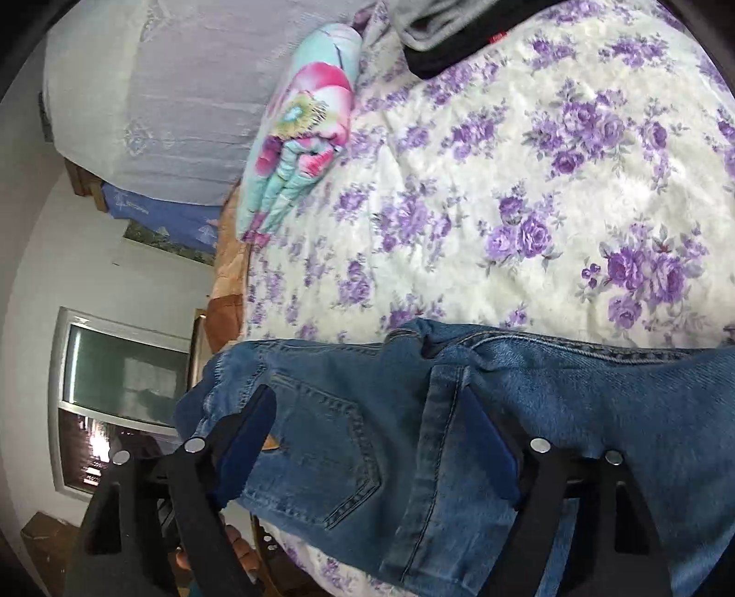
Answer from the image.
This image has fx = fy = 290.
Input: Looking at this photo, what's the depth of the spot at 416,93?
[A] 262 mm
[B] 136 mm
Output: [A] 262 mm
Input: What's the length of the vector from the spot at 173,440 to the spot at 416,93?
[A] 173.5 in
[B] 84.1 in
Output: [B] 84.1 in
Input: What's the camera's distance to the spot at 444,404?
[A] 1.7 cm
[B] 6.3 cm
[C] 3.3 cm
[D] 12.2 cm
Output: [D] 12.2 cm
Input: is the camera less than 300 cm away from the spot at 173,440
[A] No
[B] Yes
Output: [B] Yes
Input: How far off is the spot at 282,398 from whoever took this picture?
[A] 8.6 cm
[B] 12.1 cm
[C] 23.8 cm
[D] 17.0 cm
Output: [C] 23.8 cm
